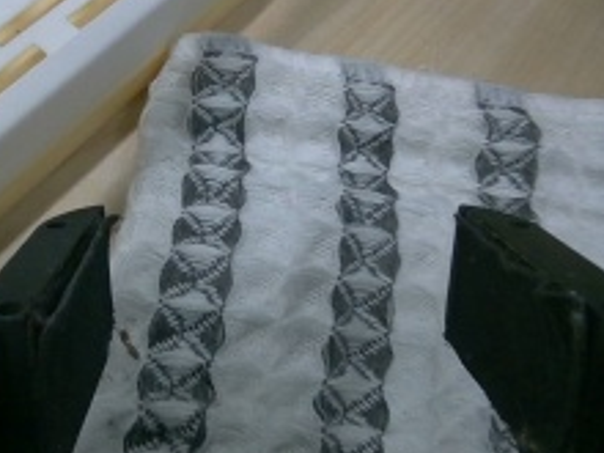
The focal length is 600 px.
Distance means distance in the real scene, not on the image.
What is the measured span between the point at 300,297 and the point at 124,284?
0.035 m

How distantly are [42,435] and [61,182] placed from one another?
78mm

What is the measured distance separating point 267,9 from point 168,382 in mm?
101

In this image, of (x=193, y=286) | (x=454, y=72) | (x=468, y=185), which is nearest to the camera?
(x=193, y=286)

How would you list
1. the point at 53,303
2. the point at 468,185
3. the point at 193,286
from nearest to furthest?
the point at 53,303, the point at 193,286, the point at 468,185

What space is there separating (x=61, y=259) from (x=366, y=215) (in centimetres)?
7.3

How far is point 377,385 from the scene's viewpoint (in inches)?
4.74

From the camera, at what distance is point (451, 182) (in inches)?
5.59

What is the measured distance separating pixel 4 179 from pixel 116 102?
0.032m

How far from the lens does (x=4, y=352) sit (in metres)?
0.062

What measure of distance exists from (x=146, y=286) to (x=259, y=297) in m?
0.022

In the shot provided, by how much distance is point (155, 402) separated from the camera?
10.9cm

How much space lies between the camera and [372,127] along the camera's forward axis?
13.9cm

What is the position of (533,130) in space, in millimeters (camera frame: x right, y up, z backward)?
(54, 23, -147)

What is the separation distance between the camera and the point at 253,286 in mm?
120

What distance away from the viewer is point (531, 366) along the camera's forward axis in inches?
3.01

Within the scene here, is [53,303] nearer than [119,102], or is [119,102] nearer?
[53,303]

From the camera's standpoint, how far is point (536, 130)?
14.7 cm

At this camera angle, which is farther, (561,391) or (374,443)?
(374,443)

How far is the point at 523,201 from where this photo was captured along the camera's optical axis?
143mm

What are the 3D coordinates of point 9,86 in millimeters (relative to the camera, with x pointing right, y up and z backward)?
(-64, 31, -123)

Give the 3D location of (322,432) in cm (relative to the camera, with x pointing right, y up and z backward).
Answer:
(0.3, -3.9, -11.5)

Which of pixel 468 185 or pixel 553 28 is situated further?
pixel 553 28
